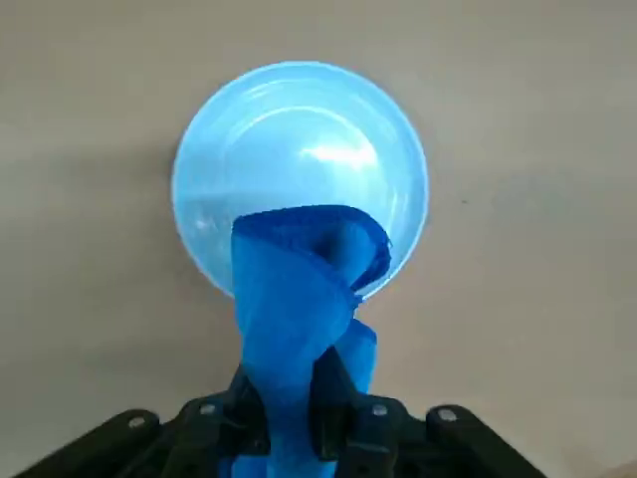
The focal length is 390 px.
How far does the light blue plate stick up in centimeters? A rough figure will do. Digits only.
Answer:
2
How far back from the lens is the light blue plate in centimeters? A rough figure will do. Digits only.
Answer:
30
